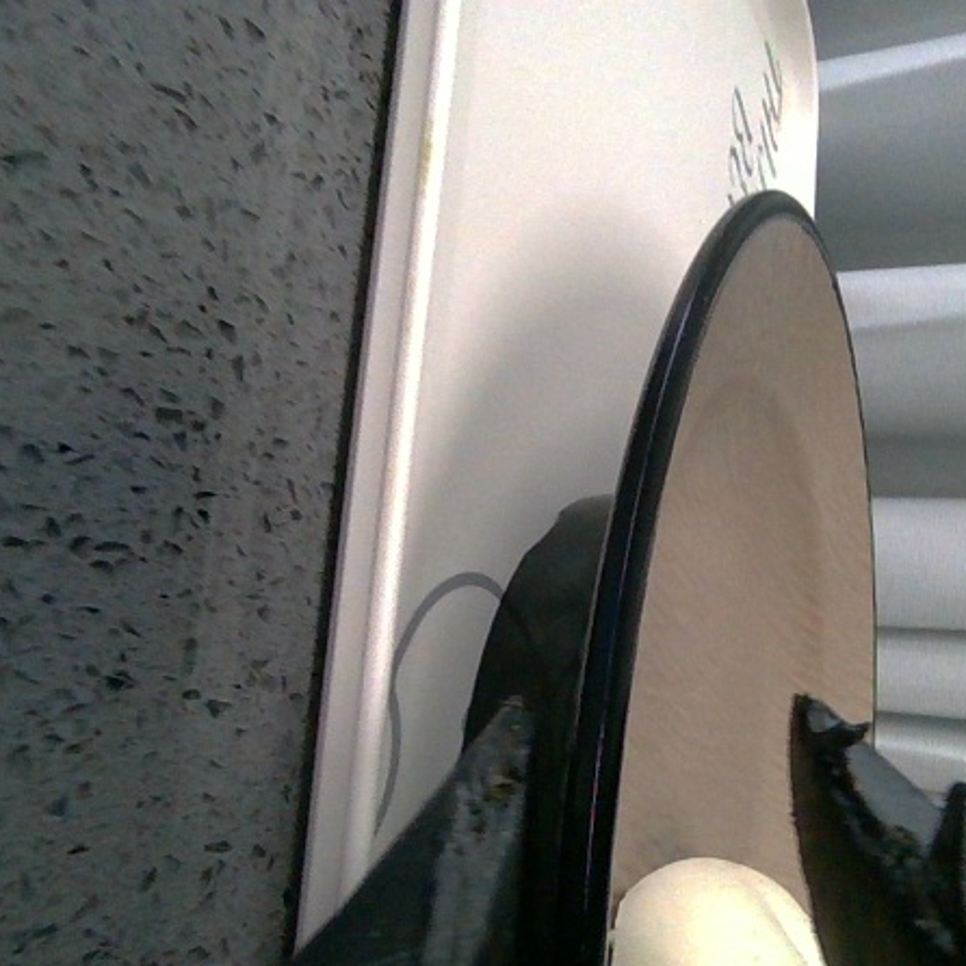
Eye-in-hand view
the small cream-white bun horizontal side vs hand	right
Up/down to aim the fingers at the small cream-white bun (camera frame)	down
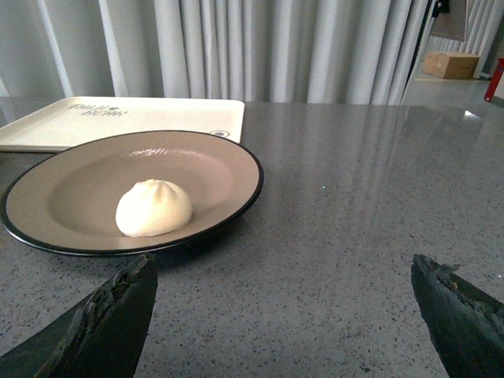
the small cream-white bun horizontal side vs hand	left
